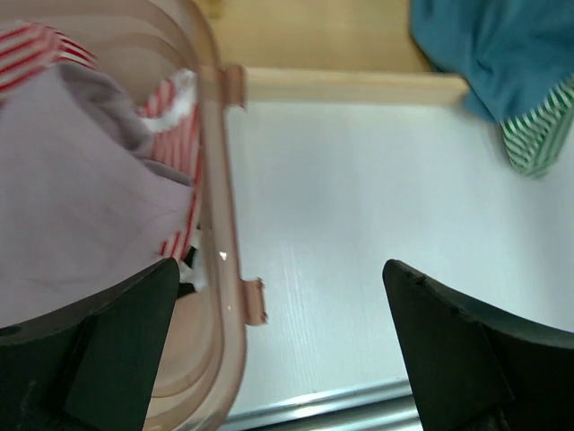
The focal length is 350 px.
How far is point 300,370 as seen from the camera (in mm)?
397

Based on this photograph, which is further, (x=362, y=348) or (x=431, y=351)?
(x=362, y=348)

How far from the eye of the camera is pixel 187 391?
1.032ft

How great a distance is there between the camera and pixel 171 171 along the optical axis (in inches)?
12.33

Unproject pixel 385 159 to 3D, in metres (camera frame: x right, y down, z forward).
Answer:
(0.121, -0.074, 0.438)

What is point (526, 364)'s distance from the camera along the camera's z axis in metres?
0.062

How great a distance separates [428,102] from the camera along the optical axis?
445mm

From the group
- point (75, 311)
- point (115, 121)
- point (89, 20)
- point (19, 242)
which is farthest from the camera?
point (89, 20)

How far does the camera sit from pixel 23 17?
0.313 meters

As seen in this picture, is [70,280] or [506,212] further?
[506,212]

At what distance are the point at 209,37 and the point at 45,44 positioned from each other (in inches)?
5.21

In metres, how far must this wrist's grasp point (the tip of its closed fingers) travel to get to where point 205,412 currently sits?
0.201

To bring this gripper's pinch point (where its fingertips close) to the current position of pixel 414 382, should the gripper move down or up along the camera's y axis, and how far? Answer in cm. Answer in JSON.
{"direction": "down", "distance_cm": 3.5}

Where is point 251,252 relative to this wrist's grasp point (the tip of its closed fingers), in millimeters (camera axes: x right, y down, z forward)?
(-39, 19, 246)

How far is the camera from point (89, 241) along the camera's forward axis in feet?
0.902

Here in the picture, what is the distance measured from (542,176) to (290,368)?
41.8 cm

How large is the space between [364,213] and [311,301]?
123 millimetres

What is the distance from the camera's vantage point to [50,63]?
0.277 m

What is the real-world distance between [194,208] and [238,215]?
7.7 centimetres

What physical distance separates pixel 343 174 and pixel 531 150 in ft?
0.816

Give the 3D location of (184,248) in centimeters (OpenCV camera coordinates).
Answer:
(-9.9, 2.8, 33.1)

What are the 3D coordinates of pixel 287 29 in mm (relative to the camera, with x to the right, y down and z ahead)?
(-1, -228, 418)

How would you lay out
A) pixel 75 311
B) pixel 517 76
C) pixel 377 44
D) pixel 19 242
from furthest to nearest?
1. pixel 377 44
2. pixel 517 76
3. pixel 19 242
4. pixel 75 311

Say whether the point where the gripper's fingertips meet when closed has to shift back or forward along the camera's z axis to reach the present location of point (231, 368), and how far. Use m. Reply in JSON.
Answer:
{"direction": "forward", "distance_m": 0.131}

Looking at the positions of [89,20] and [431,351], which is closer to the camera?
[431,351]

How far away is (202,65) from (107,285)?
7.99 inches

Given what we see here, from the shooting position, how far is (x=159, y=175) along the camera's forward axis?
304 millimetres
